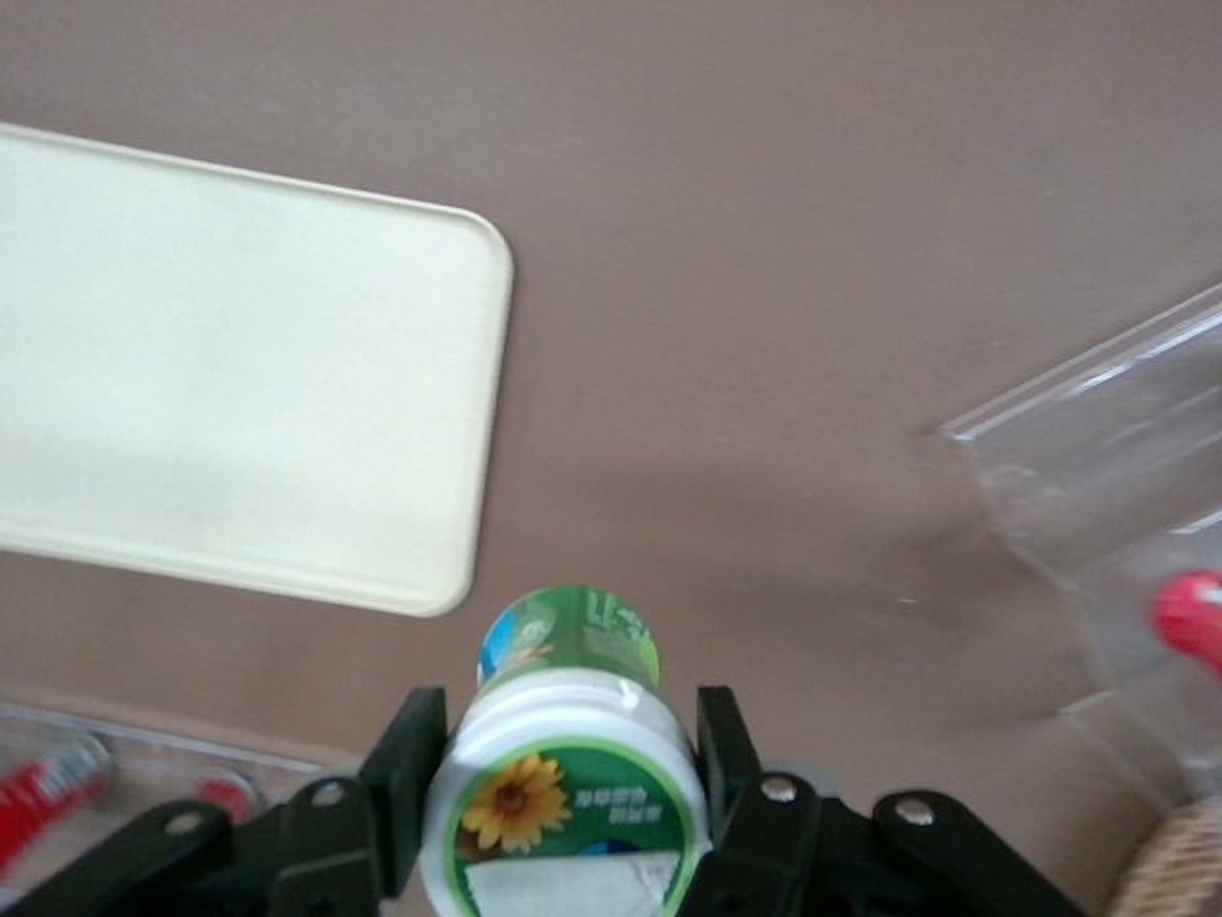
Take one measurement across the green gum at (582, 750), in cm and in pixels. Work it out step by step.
Real span ≈ 4.5 cm
Endpoints: (447, 750), (690, 750)
Span in pixels = 690 - 447 = 243 px
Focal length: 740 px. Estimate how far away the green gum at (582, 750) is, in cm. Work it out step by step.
Distance = focal length · real span / span in pixels = 740 · 4.5 / 243 = 13.7 cm
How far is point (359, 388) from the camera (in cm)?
47.6
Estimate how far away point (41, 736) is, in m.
0.53
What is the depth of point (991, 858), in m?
0.09
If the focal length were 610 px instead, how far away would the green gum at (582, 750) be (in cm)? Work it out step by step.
Distance = focal length · real span / span in pixels = 610 · 4.5 / 243 = 11.3 cm
